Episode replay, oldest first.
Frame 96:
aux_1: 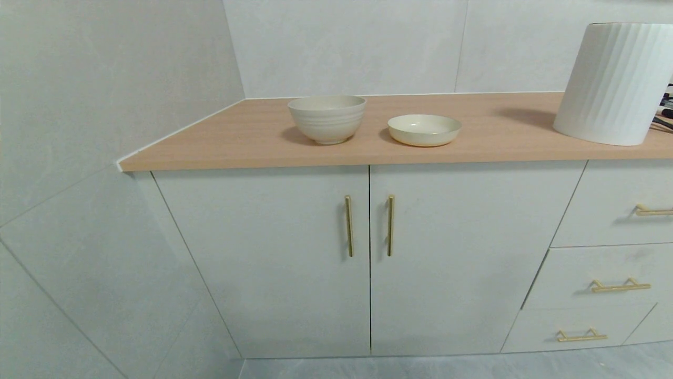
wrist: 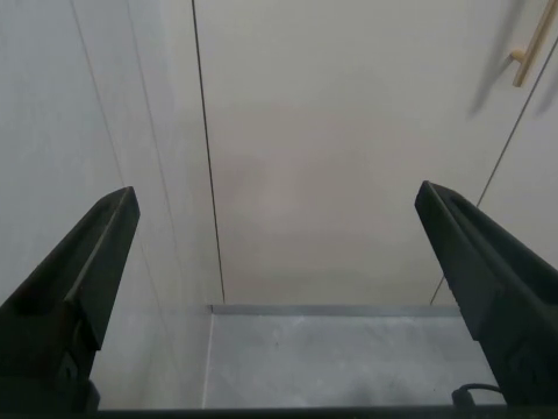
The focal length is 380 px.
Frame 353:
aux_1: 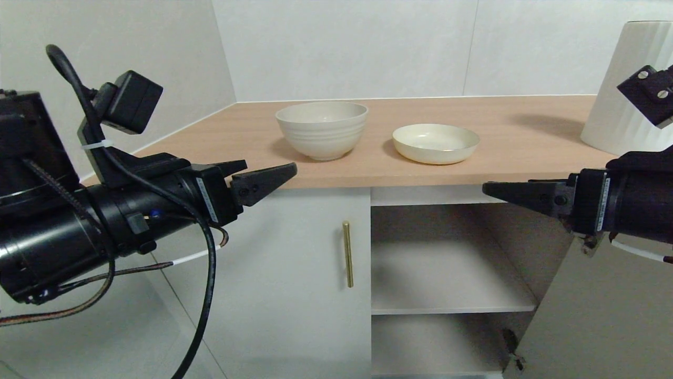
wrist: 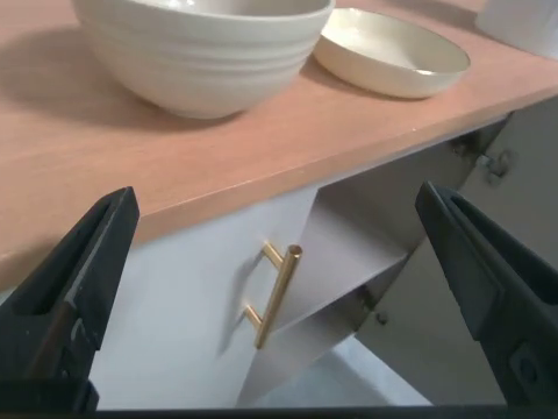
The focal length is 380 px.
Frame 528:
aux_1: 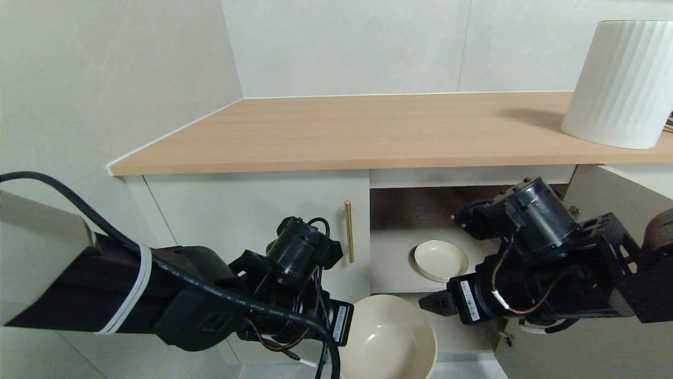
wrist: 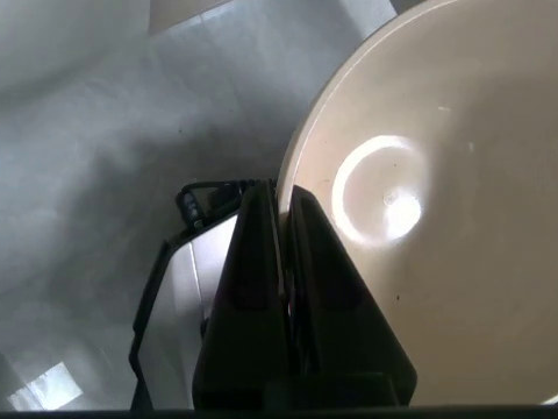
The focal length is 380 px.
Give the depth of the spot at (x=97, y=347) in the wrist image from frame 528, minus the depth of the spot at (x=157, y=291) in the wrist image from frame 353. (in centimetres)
44.0
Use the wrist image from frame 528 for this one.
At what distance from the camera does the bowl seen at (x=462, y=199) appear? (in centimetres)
16.9
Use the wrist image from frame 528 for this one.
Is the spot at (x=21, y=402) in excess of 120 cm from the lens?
no
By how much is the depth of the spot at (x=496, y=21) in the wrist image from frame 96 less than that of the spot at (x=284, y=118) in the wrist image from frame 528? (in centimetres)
28.0
